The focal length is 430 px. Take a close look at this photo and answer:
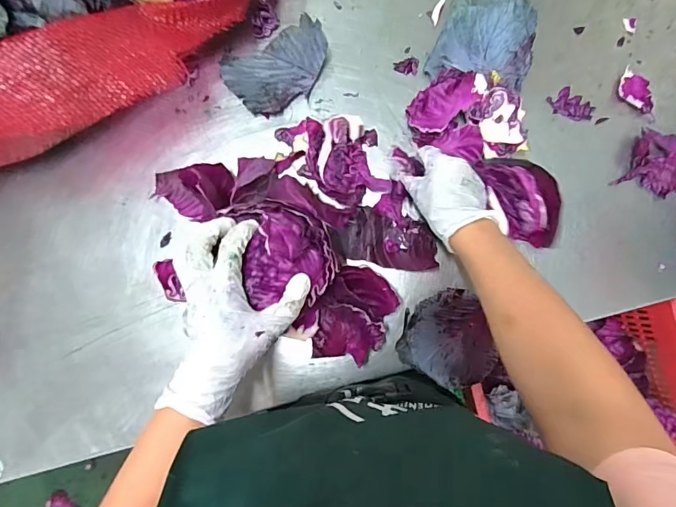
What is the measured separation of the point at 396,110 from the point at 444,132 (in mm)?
72

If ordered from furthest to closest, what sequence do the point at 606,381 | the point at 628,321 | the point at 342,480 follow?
the point at 628,321 → the point at 606,381 → the point at 342,480

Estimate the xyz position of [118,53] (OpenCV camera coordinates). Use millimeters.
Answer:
(-225, -208, 463)

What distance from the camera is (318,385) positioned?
1.774 feet

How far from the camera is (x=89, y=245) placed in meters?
0.565

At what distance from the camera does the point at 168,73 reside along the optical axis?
0.483 metres

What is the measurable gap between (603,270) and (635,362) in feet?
1.443

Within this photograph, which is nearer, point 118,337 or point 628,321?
point 118,337

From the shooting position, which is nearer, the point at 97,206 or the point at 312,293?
the point at 312,293

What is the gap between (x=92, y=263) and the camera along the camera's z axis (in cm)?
56.3

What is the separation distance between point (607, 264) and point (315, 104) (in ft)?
1.410

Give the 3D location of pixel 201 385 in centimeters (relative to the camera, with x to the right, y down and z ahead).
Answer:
(-11.5, 11.3, 39.5)

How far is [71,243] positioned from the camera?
567mm

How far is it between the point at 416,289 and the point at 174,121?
0.376m

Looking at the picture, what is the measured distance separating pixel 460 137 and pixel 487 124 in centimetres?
3.9

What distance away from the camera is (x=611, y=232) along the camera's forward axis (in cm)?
52.4

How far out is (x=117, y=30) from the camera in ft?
1.526

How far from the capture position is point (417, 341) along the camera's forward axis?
51.9 cm

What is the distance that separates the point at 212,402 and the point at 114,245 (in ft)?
0.888

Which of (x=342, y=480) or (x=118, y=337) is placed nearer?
(x=342, y=480)

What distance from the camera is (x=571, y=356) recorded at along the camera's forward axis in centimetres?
32.8

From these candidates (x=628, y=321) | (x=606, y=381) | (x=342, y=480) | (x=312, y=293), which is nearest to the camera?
(x=342, y=480)

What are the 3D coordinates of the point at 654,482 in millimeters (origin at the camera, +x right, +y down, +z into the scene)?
(185, 134, 241)
